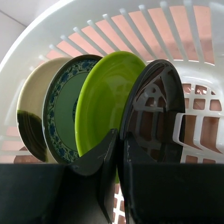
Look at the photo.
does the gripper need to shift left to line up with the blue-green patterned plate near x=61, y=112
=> yes
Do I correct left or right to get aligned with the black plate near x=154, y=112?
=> The answer is right.
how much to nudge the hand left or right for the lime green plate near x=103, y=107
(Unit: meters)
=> From here, 0.02 meters left.
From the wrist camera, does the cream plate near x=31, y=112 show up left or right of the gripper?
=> The cream plate near x=31, y=112? left.
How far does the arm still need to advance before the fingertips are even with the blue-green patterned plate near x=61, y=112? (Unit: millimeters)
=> About 46 millimeters.
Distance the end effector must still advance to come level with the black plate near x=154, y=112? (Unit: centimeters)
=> The black plate near x=154, y=112: 4 centimeters.
